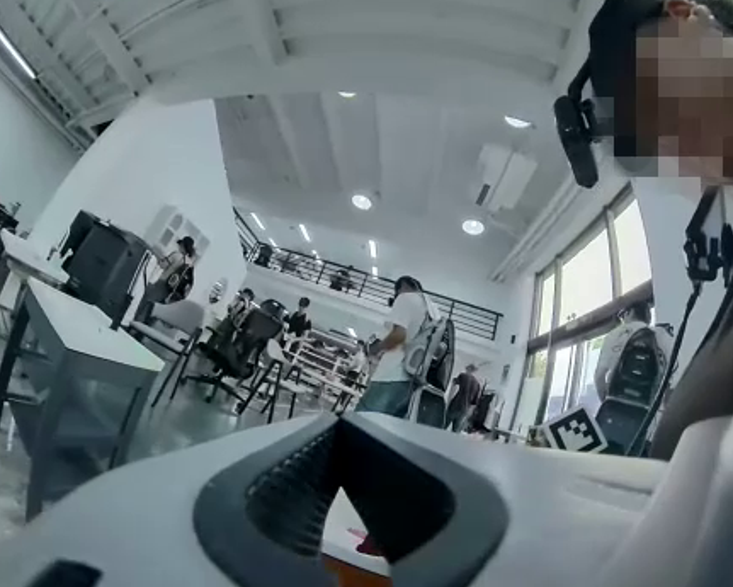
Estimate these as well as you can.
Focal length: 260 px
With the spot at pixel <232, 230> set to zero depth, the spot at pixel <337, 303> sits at 1.9 m.
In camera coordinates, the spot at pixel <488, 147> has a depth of 4.2 m.
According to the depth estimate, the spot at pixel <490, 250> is 6.8 m from the camera.
